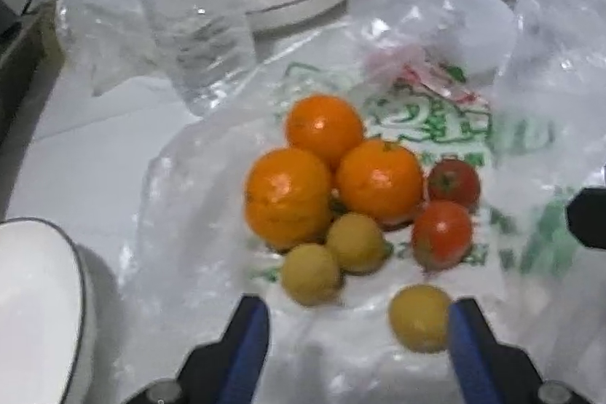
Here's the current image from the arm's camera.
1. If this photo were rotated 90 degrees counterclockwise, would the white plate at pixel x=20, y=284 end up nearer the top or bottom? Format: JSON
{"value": "bottom"}
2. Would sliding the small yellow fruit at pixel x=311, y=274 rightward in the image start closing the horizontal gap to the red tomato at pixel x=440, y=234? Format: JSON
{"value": "yes"}
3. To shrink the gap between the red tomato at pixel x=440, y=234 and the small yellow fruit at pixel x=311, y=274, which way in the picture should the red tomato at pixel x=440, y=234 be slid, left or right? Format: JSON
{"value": "left"}
